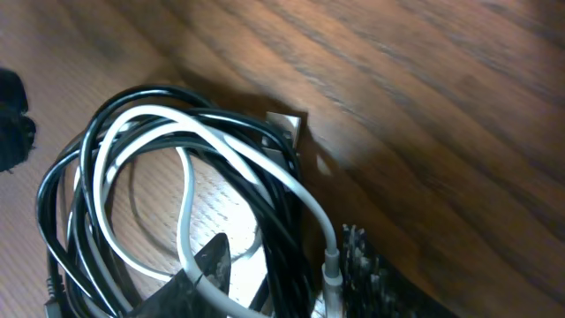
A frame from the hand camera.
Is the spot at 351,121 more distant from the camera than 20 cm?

no

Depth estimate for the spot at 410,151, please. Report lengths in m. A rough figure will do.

It's 0.09 m away.

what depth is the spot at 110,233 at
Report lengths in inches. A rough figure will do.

5 in, roughly.

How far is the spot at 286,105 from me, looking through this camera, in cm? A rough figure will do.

That's 10 cm.

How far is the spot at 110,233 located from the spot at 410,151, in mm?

roughly 122 mm

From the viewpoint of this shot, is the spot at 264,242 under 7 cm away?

no

